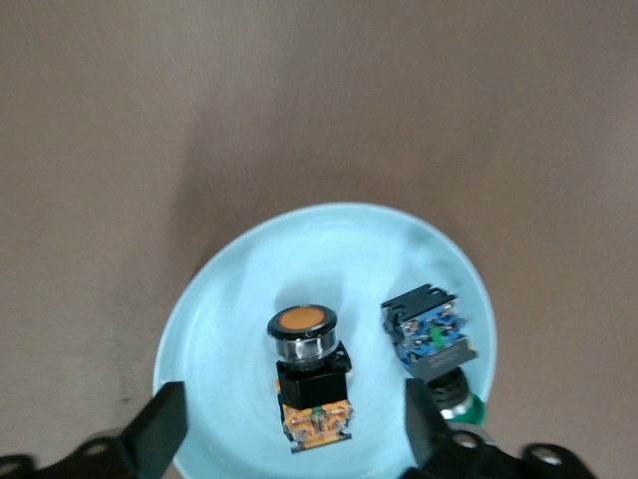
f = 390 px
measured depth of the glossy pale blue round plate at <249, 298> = 0.202 meters
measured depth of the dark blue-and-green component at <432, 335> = 0.198 meters
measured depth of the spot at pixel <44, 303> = 0.184 meters
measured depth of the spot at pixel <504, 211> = 0.230 meters
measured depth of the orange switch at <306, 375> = 0.184 meters
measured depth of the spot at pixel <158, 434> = 0.126 meters
